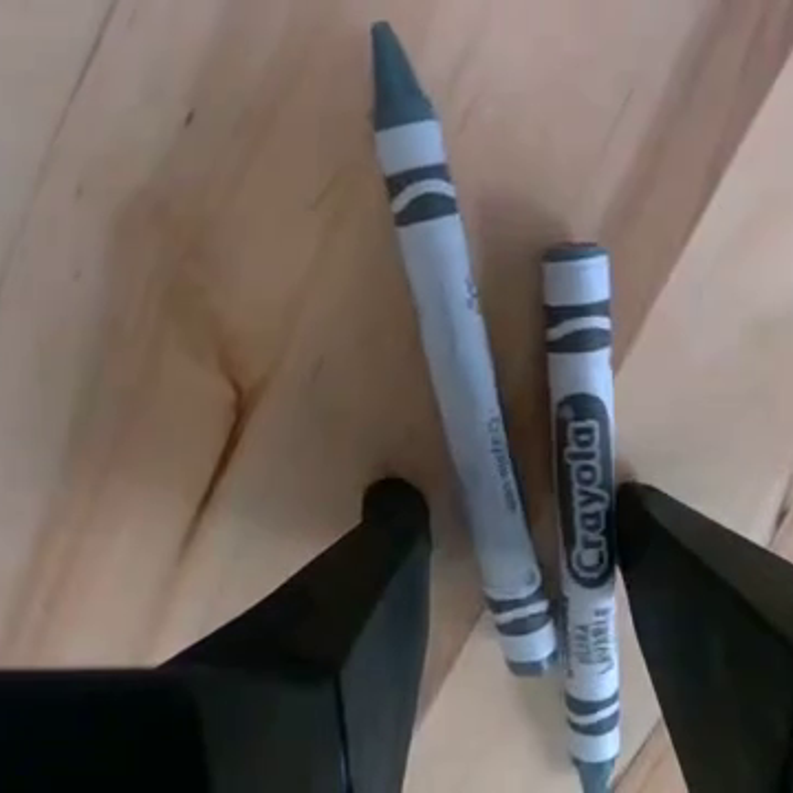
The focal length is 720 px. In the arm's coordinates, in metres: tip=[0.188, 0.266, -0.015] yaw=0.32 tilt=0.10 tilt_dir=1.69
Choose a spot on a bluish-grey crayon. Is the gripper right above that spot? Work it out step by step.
Bluish-grey crayon: pixel (404, 113)
Where the gripper would land: (539, 516)
Error right in the picture ≈ -0.018 m
Error up in the picture ≈ 0.057 m
Picture right, in the arm's axes = (cos(yaw), sin(yaw)) = (cos(0.32), sin(0.32)) = (0.949, 0.315)
Picture up, in the arm's axes = (-sin(yaw), cos(yaw)) = (-0.315, 0.949)
Move = error right * picture right + error up * picture up = -0.018 * (0.949, 0.315) + 0.057 * (-0.315, 0.949) = (-0.035, 0.048) m
Goal = tip + move = (0.188, 0.266) + (-0.035, 0.048) = (0.153, 0.314) m
Length of the move = sqrt((-0.035)^2 + 0.048^2) = 0.059 m
Lined up (within 0.02 m)? 0.059 >= 0.02, so no
